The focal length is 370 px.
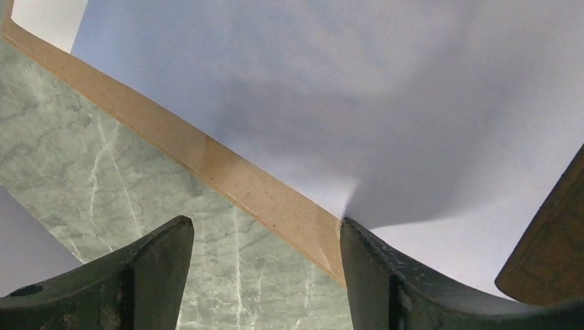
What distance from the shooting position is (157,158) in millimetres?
148

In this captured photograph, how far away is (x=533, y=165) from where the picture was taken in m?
0.118

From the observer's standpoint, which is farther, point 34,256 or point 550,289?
point 34,256

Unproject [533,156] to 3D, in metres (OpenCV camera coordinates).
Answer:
(0.075, -0.003, 0.116)

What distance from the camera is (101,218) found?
0.180 m

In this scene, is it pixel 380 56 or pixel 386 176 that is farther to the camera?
pixel 386 176

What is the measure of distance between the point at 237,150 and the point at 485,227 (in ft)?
0.316

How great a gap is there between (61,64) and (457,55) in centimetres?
12.6

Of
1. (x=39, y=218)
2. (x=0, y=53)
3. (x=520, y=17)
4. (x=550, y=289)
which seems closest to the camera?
(x=520, y=17)

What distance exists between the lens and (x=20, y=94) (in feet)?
0.451

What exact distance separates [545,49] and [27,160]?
19.7 cm

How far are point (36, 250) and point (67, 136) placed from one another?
9.5 cm

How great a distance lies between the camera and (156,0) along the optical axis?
0.107 meters

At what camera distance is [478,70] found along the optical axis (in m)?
0.103

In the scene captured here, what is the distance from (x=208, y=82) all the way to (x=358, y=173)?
0.199 ft

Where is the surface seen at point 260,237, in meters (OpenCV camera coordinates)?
(-0.015, 0.033, 0.169)

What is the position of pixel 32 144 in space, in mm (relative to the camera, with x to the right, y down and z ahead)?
(-112, -9, 154)

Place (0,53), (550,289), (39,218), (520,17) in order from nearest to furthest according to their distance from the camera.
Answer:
(520,17) < (0,53) < (550,289) < (39,218)

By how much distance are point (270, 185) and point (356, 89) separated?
0.175 ft

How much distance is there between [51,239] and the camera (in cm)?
19.9

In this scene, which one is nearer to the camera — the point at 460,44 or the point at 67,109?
the point at 460,44

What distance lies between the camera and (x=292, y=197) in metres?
0.148

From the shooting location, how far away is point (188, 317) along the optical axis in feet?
0.769
